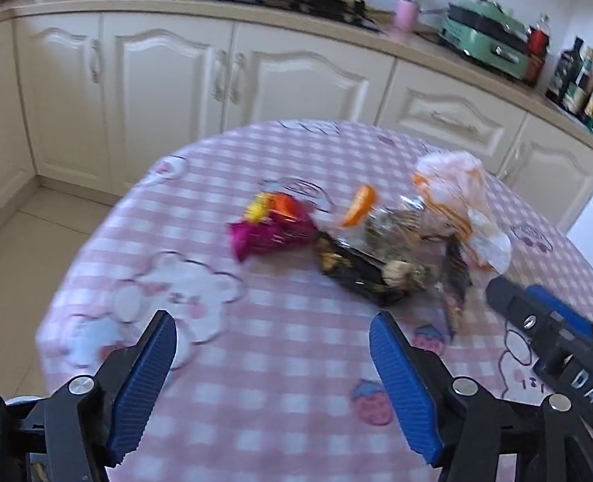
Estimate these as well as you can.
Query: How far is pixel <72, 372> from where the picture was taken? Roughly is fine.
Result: Around 0.16 metres.
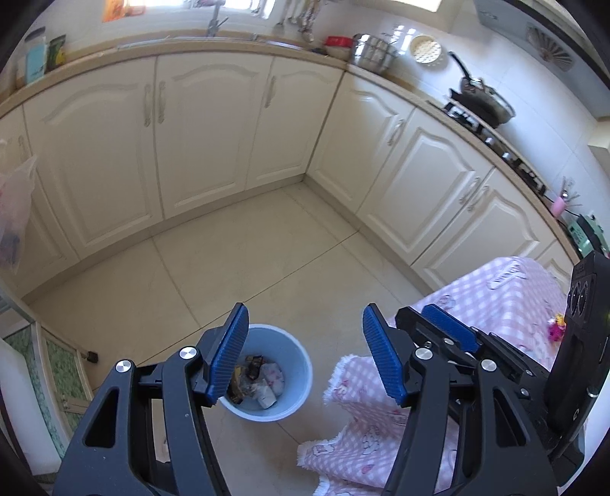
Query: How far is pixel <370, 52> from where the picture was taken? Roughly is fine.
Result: Around 0.98 metres.
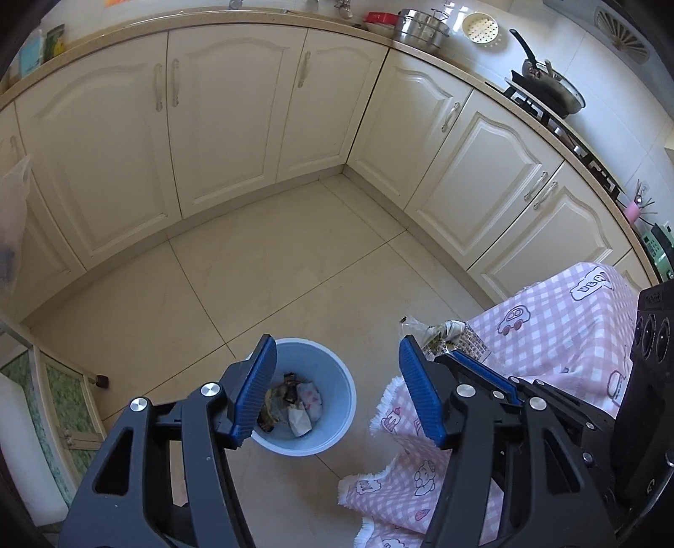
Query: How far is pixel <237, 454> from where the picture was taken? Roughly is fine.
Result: Around 0.55 metres.
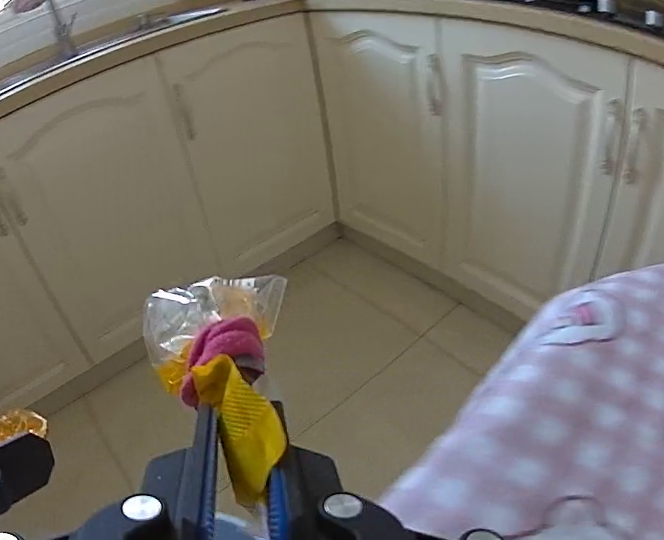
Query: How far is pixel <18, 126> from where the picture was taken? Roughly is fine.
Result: Around 0.71 metres.
